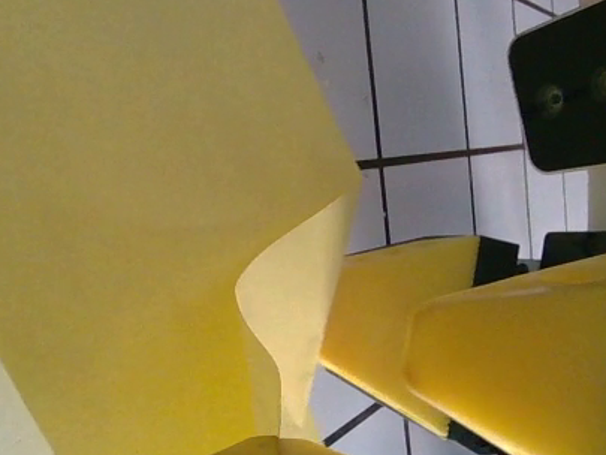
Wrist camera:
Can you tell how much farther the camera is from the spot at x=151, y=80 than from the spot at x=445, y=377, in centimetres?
5.5 centimeters
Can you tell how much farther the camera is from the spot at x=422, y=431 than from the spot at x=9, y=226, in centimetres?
15.9 centimeters
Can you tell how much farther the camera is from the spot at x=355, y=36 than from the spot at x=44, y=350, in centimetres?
12.0 centimeters
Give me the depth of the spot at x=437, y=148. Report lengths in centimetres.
30.5 centimeters
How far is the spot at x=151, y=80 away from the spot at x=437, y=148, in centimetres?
18.6 centimeters
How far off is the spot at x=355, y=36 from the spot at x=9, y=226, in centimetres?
16.8 centimeters
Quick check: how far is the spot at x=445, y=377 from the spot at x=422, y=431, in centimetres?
19.8 centimeters
